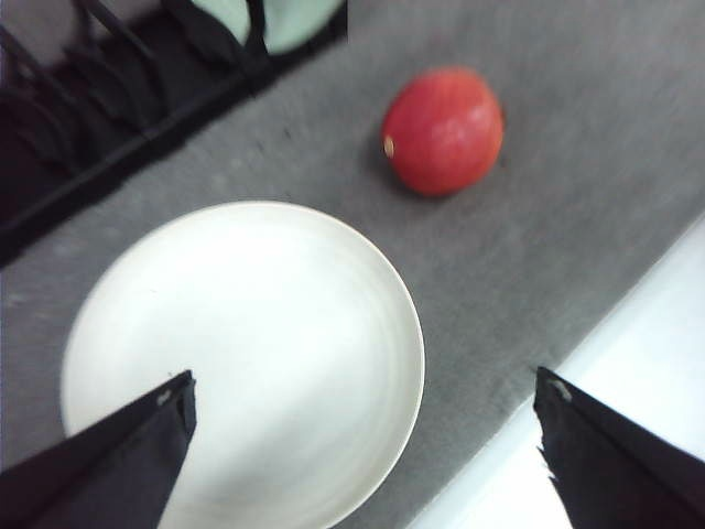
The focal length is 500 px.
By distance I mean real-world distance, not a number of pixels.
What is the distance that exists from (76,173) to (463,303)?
272 mm

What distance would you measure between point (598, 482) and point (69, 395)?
0.278 m

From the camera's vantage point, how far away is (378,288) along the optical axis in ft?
1.046

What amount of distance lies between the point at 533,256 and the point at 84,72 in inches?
14.28

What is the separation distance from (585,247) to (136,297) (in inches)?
11.99

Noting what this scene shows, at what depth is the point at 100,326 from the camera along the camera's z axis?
0.300 metres

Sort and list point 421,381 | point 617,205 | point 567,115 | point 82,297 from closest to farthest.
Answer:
point 421,381, point 82,297, point 617,205, point 567,115

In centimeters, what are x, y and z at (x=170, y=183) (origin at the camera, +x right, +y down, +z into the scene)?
(-14.3, -5.8, 36.6)

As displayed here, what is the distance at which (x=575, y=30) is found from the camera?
454 millimetres

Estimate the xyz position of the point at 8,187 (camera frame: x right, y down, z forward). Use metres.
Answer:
(-0.243, -0.051, 0.341)

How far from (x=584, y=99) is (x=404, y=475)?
33.0 centimetres

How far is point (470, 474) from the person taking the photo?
0.960 feet

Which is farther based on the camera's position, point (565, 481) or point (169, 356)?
point (169, 356)

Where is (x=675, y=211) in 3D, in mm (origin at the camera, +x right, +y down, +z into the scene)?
(230, -39, 375)

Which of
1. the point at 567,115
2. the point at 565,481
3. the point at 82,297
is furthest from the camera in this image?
the point at 567,115

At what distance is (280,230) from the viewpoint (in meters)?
0.336

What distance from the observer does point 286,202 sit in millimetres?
364

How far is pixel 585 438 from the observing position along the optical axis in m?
0.099

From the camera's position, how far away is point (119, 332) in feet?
0.999

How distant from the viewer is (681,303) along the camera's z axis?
1.127ft

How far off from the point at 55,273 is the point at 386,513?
0.848ft

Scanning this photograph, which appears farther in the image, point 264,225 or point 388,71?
point 388,71
